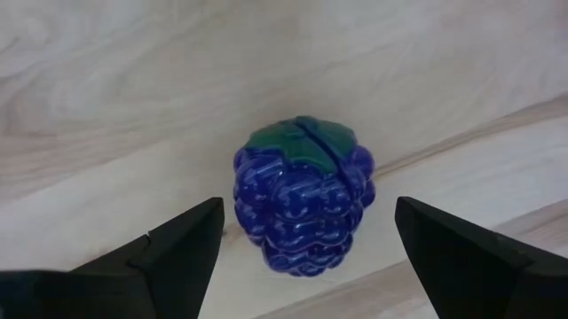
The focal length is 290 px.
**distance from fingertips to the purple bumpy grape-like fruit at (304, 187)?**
About 3 centimetres straight-line.

